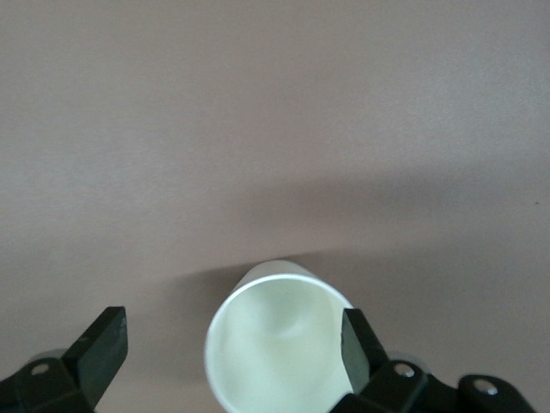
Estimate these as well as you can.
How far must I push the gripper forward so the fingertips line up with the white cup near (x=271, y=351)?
7.1 cm
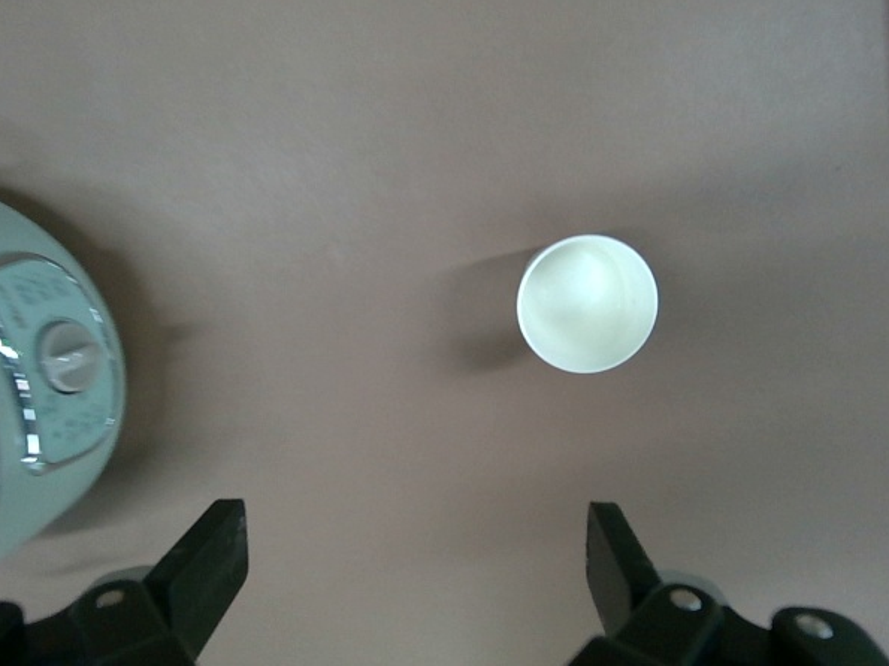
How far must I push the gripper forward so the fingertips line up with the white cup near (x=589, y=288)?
23.3 cm
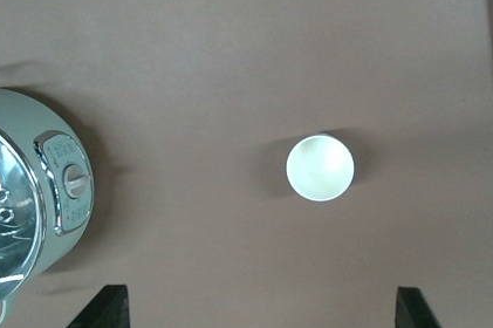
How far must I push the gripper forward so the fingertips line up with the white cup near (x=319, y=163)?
43.6 cm
